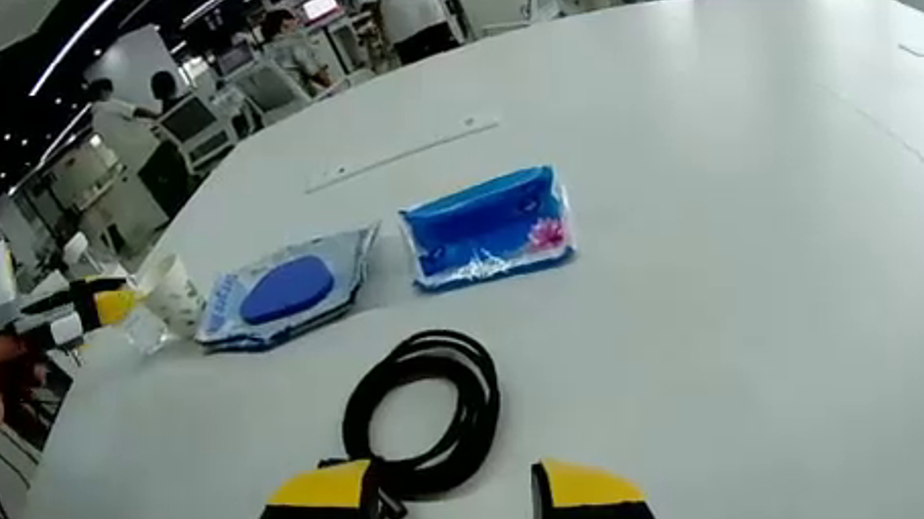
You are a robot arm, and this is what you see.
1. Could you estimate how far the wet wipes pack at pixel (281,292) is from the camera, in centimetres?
40.1 centimetres
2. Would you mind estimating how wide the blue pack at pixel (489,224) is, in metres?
0.077 metres
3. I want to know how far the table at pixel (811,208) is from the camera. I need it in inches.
9.9 inches
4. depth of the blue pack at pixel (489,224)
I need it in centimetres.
34.9 centimetres
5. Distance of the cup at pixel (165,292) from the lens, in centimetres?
38.8 centimetres
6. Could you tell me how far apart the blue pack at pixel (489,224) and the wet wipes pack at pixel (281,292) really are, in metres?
0.212 metres
